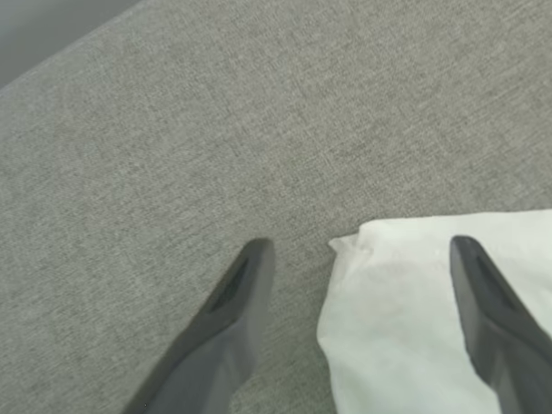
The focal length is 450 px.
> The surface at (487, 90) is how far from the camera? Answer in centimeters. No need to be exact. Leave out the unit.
15
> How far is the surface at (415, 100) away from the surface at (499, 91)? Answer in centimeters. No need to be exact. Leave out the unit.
3
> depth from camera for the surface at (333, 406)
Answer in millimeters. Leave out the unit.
141
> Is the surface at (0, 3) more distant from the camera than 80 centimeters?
no
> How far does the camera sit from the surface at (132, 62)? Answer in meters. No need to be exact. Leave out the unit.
0.19
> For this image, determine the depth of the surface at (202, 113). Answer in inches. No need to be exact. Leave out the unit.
7
